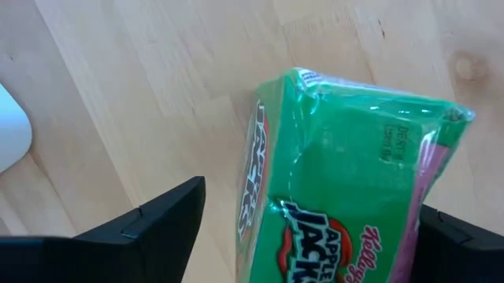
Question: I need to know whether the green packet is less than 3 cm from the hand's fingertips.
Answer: No

